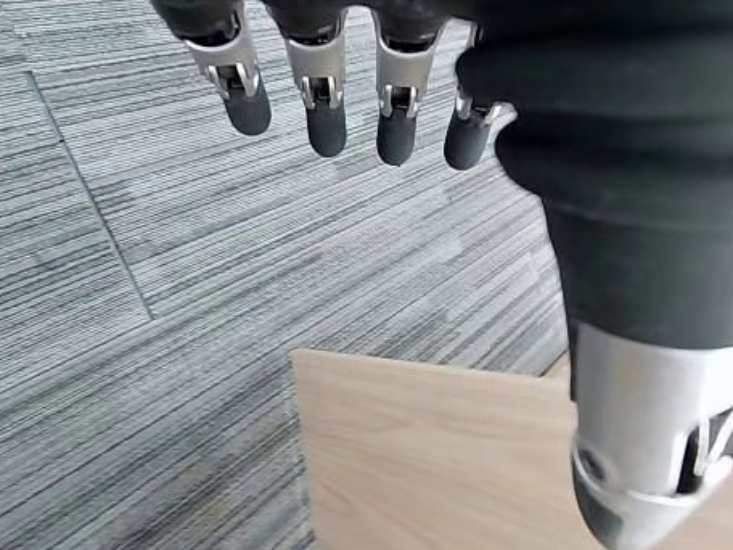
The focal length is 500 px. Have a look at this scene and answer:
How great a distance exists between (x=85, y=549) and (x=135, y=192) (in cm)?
40.6

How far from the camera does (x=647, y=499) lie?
0.07 meters

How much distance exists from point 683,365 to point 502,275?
3.252 feet

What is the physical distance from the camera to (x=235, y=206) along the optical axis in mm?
678

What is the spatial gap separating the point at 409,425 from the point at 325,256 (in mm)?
326

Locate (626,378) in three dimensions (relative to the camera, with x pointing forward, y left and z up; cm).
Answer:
(6.8, -3.5, -1.4)

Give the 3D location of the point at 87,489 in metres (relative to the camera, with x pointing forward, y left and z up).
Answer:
(0.554, 0.308, -0.237)

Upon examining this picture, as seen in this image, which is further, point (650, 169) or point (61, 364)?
point (61, 364)

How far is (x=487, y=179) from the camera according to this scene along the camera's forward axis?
1.01m

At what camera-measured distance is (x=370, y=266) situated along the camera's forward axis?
32.10 inches

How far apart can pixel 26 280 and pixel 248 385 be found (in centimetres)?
28.6

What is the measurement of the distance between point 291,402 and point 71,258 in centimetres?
33.8

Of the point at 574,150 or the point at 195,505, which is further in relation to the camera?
the point at 195,505

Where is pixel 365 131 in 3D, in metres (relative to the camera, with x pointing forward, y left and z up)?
(0.825, 0.001, 0.237)

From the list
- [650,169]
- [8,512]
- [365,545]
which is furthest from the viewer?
[365,545]

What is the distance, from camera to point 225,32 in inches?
4.78

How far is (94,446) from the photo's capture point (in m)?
0.56

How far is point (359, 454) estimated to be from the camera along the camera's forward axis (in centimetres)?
58.8

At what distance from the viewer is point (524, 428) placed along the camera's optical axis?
1.329ft

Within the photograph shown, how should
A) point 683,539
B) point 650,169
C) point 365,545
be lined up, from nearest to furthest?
point 650,169
point 683,539
point 365,545

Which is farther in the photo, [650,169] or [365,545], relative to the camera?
[365,545]

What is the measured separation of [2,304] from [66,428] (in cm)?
14.8

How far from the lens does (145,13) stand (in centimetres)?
62.6
